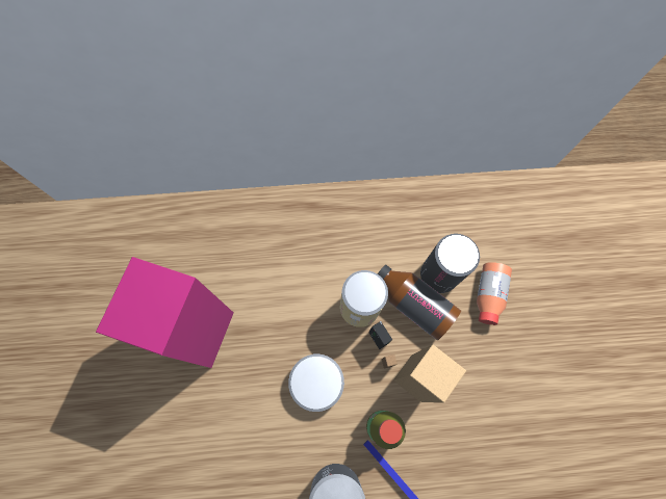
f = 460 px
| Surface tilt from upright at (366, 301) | 90° |
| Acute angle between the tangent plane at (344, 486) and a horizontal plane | 1° |
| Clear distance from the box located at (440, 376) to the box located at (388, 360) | 1.3 centimetres |
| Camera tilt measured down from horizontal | 72° |
